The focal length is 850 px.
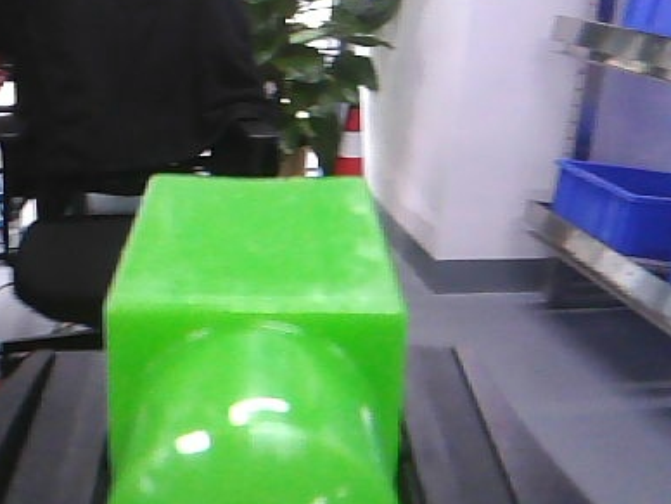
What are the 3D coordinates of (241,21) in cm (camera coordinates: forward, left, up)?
(199.6, 22.2, 54.9)

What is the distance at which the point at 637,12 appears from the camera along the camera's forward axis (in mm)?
2022

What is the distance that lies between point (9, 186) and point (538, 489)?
6.289ft

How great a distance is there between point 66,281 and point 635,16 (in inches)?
55.34

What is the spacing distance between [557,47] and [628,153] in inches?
19.50

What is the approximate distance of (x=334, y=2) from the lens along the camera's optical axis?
9.780 ft

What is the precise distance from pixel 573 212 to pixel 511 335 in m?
0.395

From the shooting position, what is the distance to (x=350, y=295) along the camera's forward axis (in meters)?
0.092

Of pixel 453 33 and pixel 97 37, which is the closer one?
pixel 97 37

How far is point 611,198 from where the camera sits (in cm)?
221.5

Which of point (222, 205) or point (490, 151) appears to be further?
point (490, 151)

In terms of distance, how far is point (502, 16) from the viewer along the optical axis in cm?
242.9

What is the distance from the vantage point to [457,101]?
2496 mm

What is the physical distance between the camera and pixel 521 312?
2.650m

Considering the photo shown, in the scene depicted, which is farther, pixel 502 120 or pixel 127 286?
pixel 502 120

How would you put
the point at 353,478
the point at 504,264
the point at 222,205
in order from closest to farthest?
the point at 353,478
the point at 222,205
the point at 504,264

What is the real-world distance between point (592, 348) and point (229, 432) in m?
2.513

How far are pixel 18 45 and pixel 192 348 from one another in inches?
78.00

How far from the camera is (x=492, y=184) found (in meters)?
2.615

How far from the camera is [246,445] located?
0.079 metres

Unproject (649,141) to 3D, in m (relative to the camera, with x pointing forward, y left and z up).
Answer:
(2.718, -0.944, 0.342)

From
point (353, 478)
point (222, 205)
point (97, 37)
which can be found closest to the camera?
point (353, 478)

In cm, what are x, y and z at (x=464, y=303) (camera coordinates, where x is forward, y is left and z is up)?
(266.5, -38.1, -15.1)
